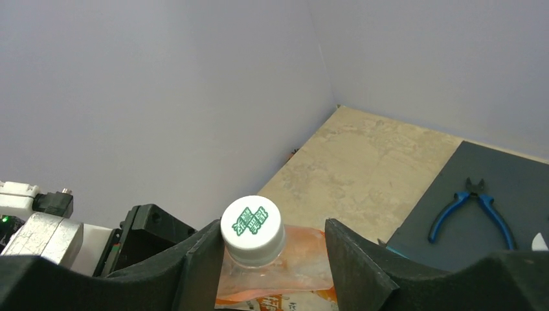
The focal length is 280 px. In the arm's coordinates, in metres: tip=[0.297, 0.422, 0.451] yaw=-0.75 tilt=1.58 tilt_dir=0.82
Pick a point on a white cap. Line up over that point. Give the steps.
White cap: pixel (252, 227)
Going straight down, the gripper lands at: (275, 227)
Offset right in the image ≈ -0.003 m
Offset up in the image ≈ -0.012 m
Image right, in the arm's axes = (cos(yaw), sin(yaw)) = (cos(-0.75), sin(-0.75)) = (0.732, -0.682)
Image up, in the arm's axes = (-sin(yaw), cos(yaw)) = (0.682, 0.732)
Move = offset right · image right + offset up · image up = -0.003 · (0.732, -0.682) + (-0.012) · (0.682, 0.732) = (-0.010, -0.007) m
Goal = tip + move = (0.297, 0.422) + (-0.010, -0.007) = (0.287, 0.415) m
Length of the move = √((-0.010)² + (-0.007)²) = 0.012 m
Lined up before the move (within 0.02 m)? 0.012 < 0.02, so yes
